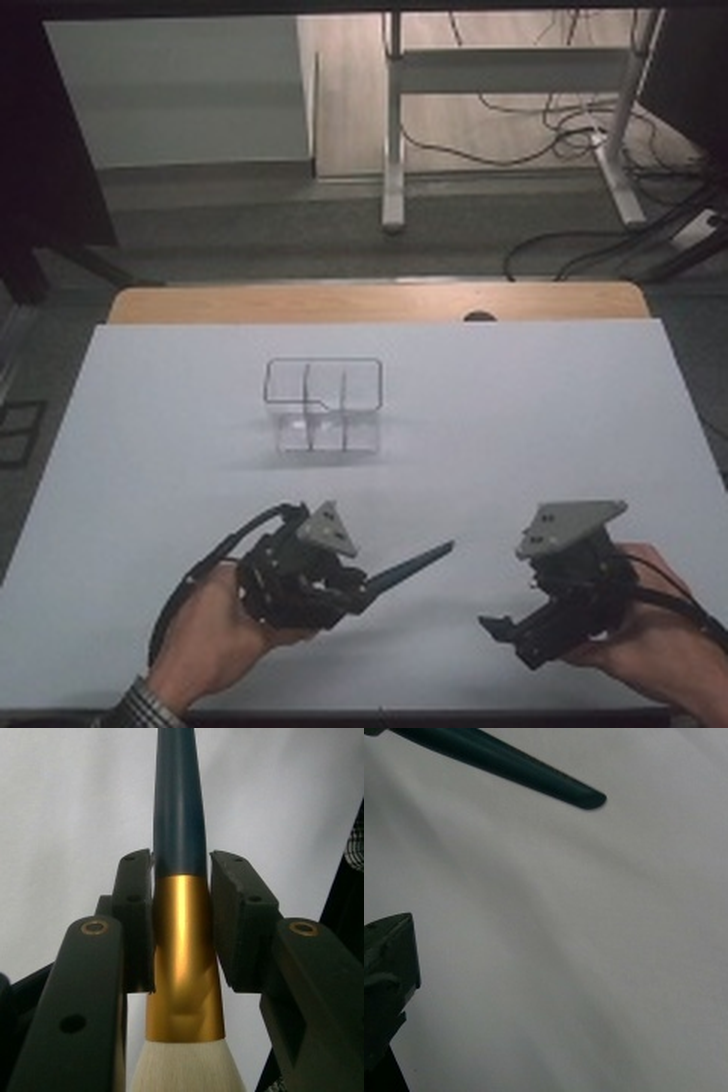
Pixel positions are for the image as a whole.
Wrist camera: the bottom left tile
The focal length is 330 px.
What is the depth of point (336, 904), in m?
0.219
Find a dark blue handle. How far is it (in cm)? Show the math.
Location: (178, 797)
Opposite edges: (155, 803), (201, 803)
Apparent size = 201 - 155 = 46 px
Actual size: about 1.4 cm
Distance = focal length * actual size / apparent size = 330 * 1.4 / 46 = 10.0 cm
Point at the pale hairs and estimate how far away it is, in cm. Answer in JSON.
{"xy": [185, 1070], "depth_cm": 8.0}
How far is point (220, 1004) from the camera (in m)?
0.091
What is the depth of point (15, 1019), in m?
0.067
